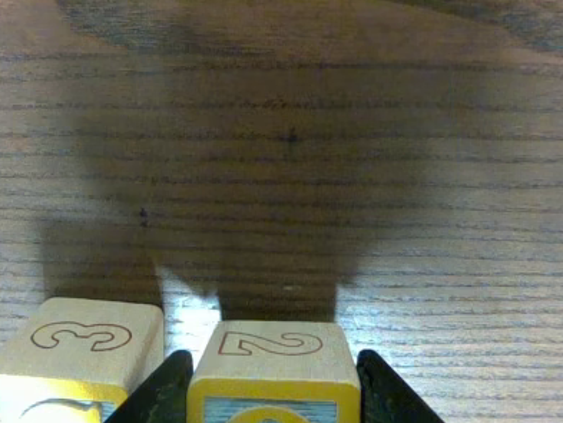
Find the real distance, not the image one, between the surface at column 446, row 106 and the pale block seen at column 72, row 374. A rough figure will do.
Roughly 9 cm.

distance from camera to the surface at column 36, row 248? A rough figure will do.
Roughly 11 cm.

What depth does the camera see the pale block seen at column 72, row 374 at? A rough figure will do.
Roughly 8 cm.

Measure the surface at column 555, row 59 to the surface at column 366, row 240, straight line. A rough figure will do.
Roughly 5 cm.

From this vantage point, how far off is the surface at column 304, row 118? A rough figure will do.
Roughly 10 cm.

